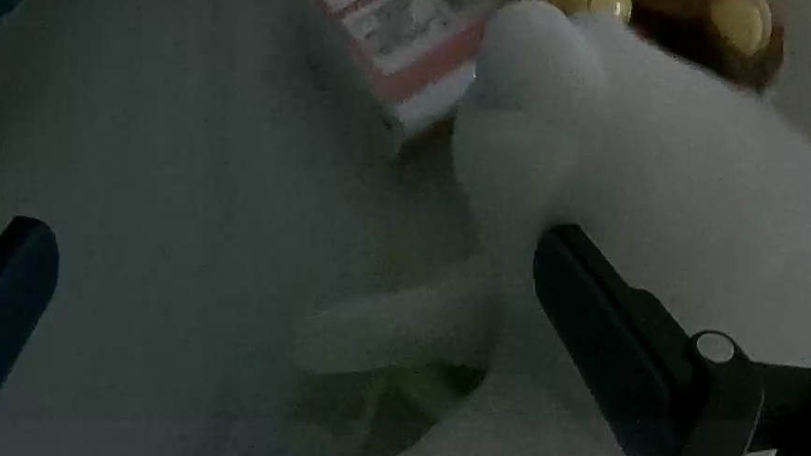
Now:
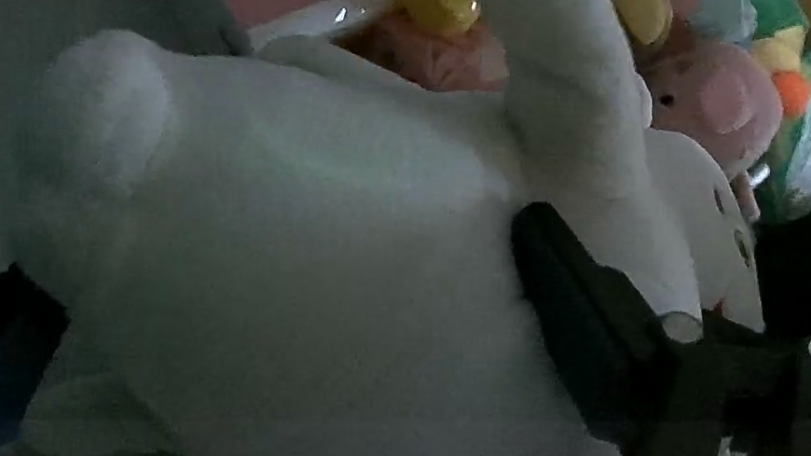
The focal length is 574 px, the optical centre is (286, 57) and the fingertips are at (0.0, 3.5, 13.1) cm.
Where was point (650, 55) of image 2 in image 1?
[756, 65]
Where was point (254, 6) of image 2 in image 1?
[398, 85]
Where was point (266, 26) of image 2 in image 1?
[410, 101]
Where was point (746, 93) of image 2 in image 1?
out of view
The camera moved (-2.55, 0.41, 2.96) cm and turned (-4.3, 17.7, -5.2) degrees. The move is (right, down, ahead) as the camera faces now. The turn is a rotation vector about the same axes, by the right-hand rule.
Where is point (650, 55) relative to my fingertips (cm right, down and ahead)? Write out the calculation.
Same point in image 1: (756, 65)
Lens distortion: too large to triangulate
Depth ≈ 25.5 cm
Right of the camera ≈ 18.9 cm
Down from the camera ≈ -0.1 cm
Offset = (right, down, depth) − fingertips = (18.9, -0.1, 25.5) − (0.0, 3.5, 13.1) = (18.9, -3.6, 12.4) cm
Would closing now pinch that exact spot? no
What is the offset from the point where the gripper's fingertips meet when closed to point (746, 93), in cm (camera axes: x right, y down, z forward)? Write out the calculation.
Same point in image 1: out of view, so can't triangulate
Depth ≈ 21.3 cm
Right of the camera ≈ 22.5 cm
Down from the camera ≈ 1.8 cm
Offset = (right, down, depth) − fingertips = (22.5, 1.8, 21.3) − (0.0, 3.5, 13.1) = (22.5, -1.7, 8.2) cm
Would closing now pinch that exact spot? no
